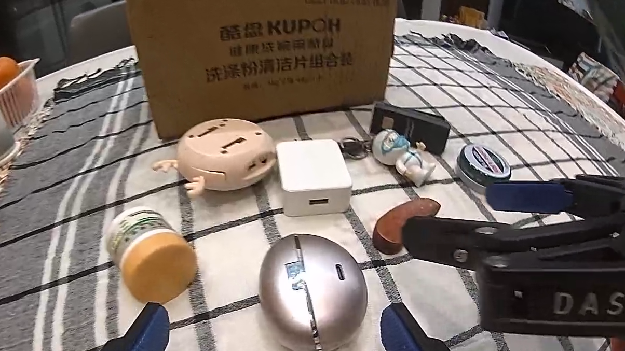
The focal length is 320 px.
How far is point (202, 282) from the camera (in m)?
0.175
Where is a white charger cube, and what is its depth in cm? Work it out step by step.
Location: (316, 182)
Endpoints: (280, 180), (349, 173)
Size in the image = √((349 − 280)² + (180 − 173)²) = 69 px
Physical size ≈ 4.5 cm
Distance from the camera = focal length × physical size ÷ size in the image = 320 × 4.5 ÷ 69 = 20.9 cm
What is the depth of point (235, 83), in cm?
24.7
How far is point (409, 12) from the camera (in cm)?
253.5
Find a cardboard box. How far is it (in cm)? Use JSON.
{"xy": [253, 39], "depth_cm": 22.2}
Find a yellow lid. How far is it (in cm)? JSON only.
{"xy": [158, 266], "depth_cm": 14.8}
